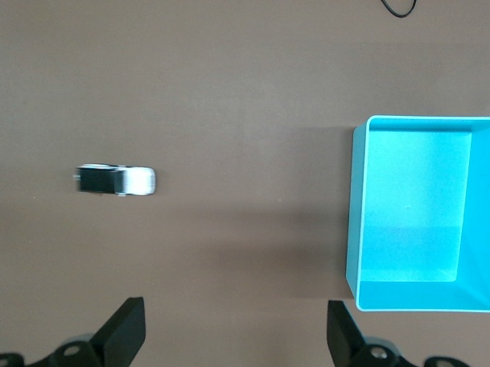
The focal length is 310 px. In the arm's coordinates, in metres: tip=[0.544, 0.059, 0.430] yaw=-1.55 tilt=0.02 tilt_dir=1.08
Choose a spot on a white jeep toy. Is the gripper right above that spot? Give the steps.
White jeep toy: at (115, 181)
Going straight down, the gripper lands at: (256, 201)
Gap right in the image ~ -0.232 m
Gap up in the image ~ 0.047 m
Image right, in the arm's axes = (cos(yaw), sin(yaw)) = (cos(-1.55), sin(-1.55)) = (0.021, -1.000)
Image up, in the arm's axes = (-sin(yaw), cos(yaw)) = (1.000, 0.021)
Move = gap right * image right + gap up * image up = -0.232 * (0.021, -1.000) + 0.047 * (1.000, 0.021) = (0.042, 0.233) m
Goal = tip + move = (0.544, 0.059) + (0.042, 0.233) = (0.586, 0.292) m
Length of the move = sqrt(0.042**2 + 0.233**2) = 0.237 m
Lined up (within 0.02 m)? 0.237 >= 0.02, so no
